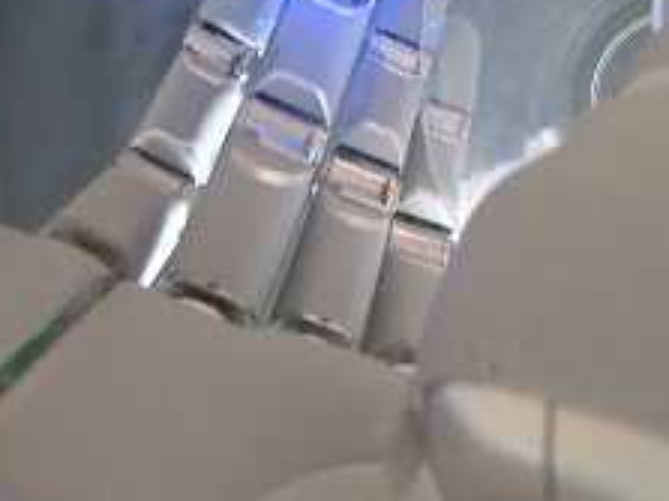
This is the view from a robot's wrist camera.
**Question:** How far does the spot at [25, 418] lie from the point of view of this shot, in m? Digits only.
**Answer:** 0.060

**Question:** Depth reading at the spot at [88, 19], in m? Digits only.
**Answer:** 0.554

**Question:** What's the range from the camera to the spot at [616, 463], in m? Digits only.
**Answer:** 0.048

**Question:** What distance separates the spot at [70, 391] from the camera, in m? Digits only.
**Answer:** 0.062

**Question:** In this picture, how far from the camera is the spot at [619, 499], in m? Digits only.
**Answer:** 0.048

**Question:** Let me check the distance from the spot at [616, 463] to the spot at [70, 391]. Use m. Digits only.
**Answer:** 0.046

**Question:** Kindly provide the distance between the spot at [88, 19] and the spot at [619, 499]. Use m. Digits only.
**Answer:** 0.588

